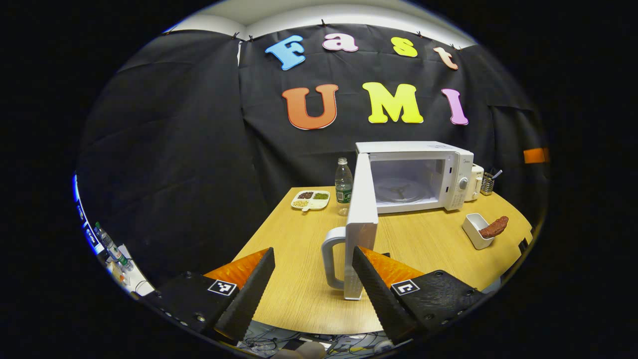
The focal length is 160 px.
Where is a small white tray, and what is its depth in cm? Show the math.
Location: (315, 203)
Opposite edges: (291, 200), (328, 200)
Size in the image = 328 - 291 = 37 px
True size ≈ 16.5 cm
Depth = focal length · true size / size in the image = 160 · 16.5 / 37 = 71.4 cm
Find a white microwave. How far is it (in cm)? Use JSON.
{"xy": [421, 173], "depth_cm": 61.1}
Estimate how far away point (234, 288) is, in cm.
6.2
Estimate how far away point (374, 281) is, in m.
0.084
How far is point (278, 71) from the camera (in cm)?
75.3
